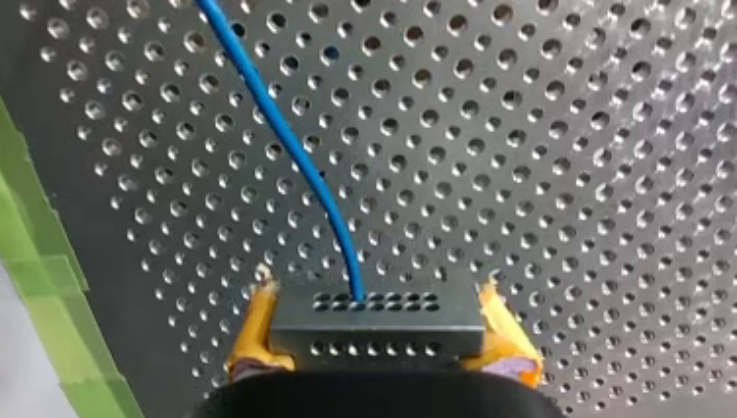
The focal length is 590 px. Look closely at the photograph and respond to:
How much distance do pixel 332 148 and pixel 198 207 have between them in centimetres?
8.0

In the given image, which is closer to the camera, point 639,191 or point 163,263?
point 639,191

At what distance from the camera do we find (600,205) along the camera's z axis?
312 millimetres

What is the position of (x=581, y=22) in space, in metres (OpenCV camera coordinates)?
(0.097, -0.084, 0.272)

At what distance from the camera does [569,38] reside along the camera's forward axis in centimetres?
27.6

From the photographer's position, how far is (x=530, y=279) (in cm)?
33.3

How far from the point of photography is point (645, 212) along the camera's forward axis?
12.57 inches

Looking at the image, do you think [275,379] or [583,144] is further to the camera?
[583,144]

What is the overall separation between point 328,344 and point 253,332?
17 mm

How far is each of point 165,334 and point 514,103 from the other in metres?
0.241

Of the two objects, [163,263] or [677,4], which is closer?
[677,4]

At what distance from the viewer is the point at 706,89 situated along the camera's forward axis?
0.935 ft

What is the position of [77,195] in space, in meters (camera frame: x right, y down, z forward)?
(-0.155, -0.007, 0.314)

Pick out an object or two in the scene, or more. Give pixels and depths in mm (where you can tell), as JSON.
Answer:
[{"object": "thin blue cable", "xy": [281, 132]}, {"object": "perforated metal bench", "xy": [581, 150], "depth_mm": 299}]

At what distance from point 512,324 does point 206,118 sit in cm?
21.7

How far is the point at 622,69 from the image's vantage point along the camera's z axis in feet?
0.923

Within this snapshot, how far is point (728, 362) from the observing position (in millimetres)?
357

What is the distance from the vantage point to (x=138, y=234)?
0.326m
